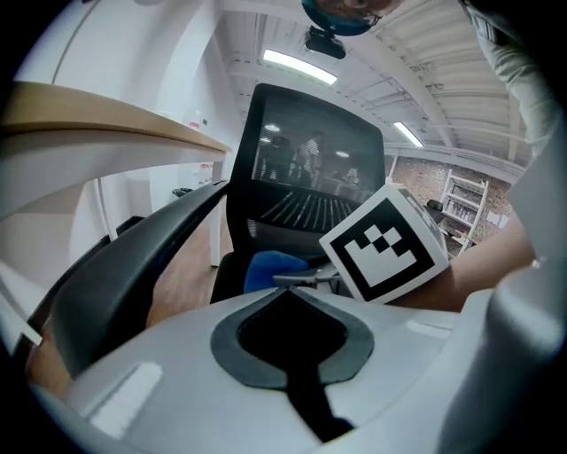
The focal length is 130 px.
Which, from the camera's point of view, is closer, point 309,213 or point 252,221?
point 252,221

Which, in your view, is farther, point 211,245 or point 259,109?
point 211,245

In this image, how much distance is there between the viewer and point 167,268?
2.301 ft

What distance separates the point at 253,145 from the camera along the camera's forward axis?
292mm

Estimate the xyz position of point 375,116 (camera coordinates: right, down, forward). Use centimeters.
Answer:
(269.5, -317.4, 287.3)

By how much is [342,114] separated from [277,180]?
1.142 feet

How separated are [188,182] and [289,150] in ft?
5.96

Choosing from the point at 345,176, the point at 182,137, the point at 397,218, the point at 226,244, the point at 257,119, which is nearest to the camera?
the point at 397,218

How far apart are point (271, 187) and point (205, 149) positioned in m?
0.25

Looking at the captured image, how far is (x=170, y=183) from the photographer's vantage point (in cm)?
114.2

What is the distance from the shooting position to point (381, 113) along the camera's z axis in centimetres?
262.1

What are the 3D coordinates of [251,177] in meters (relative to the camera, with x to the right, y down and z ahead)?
(-0.076, -0.105, 0.294)

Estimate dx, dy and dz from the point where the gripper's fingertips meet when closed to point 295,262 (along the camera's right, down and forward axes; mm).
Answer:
(8, 3, 81)

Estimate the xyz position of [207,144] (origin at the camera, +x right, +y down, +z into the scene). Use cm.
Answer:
(-20.9, -21.5, 30.6)

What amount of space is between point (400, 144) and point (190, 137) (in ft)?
19.37

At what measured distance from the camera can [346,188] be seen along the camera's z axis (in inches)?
14.91

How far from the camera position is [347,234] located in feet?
0.28

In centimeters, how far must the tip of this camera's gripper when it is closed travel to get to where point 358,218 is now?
7.5

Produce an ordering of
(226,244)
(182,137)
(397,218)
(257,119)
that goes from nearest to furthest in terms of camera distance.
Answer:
(397,218)
(182,137)
(257,119)
(226,244)

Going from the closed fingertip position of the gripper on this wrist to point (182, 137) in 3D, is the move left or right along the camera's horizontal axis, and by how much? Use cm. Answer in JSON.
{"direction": "left", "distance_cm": 18.9}

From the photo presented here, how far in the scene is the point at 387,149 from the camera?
3903 mm

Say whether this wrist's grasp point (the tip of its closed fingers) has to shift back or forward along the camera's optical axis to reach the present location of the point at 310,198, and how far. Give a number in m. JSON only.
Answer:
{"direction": "forward", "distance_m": 0.252}

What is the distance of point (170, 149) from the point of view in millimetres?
187

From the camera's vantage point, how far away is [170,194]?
1.19 meters

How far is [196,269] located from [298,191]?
2.821 feet

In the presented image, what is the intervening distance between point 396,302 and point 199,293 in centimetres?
86.2

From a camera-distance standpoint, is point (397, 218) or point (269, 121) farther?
point (269, 121)
